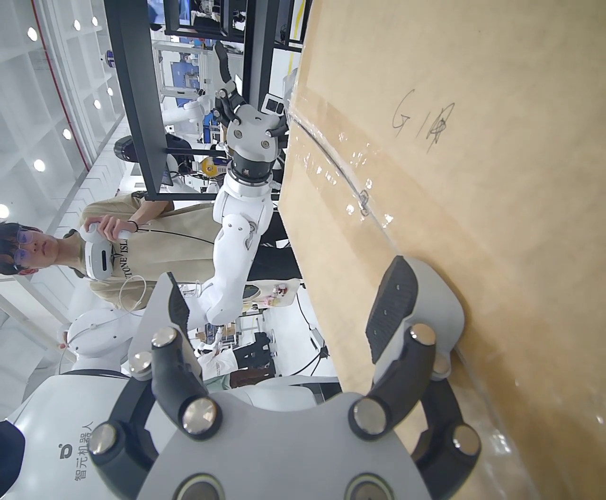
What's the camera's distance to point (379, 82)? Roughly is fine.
5 in

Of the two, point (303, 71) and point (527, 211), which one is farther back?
point (303, 71)

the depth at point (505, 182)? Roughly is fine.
3 in

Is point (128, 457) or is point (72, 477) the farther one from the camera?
point (72, 477)

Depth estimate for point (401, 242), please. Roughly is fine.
5 in

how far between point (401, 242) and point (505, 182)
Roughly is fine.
2 in

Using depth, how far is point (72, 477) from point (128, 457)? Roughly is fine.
17 in

